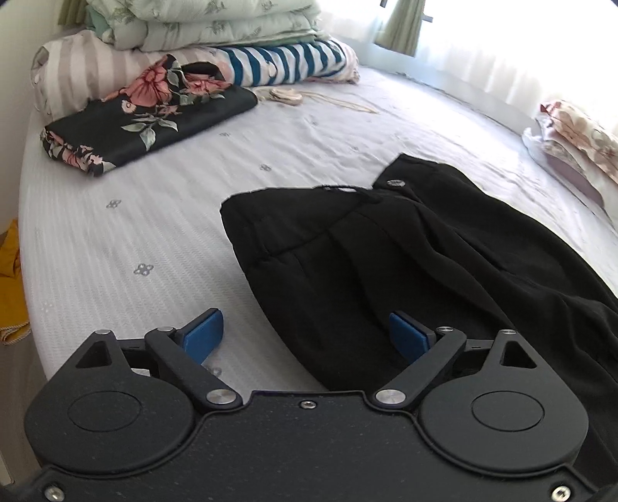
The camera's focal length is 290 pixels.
- the folded black floral cloth @ (146, 119) compared to the point at (91, 346), nearer: the point at (91, 346)
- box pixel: not in frame
- pixel of the black soft-fabric pants: (347, 263)
- pixel of the pale grey patterned bedsheet: (162, 201)
